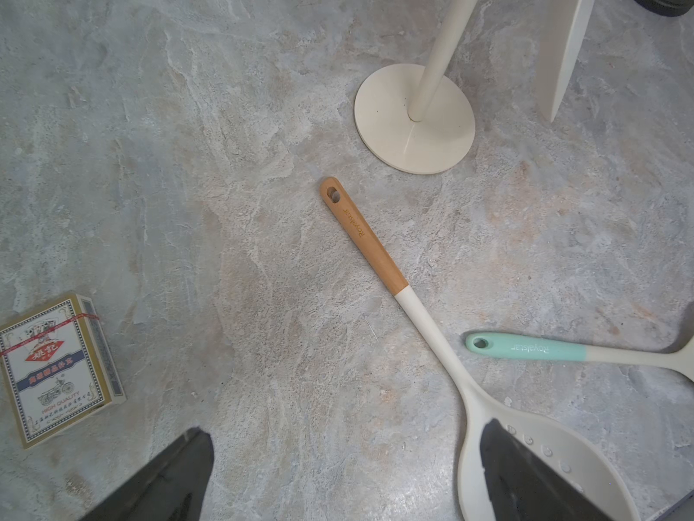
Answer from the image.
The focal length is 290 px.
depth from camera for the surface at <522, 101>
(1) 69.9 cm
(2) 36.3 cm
2
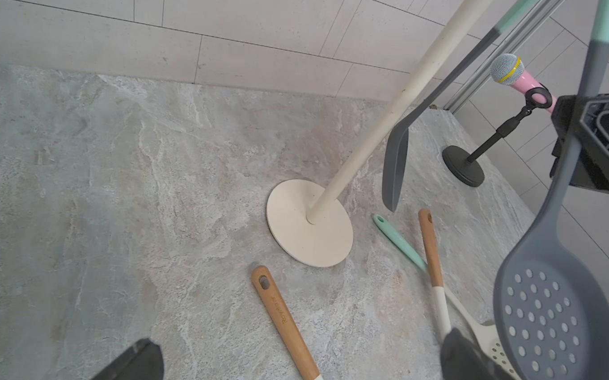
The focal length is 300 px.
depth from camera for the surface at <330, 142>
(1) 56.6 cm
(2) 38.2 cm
1
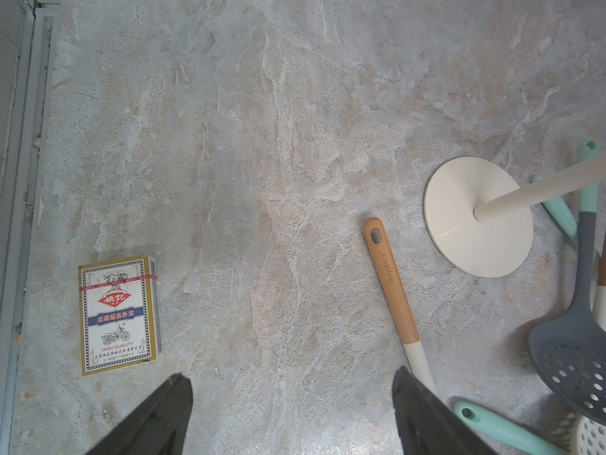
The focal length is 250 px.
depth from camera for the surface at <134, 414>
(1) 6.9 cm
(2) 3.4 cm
1
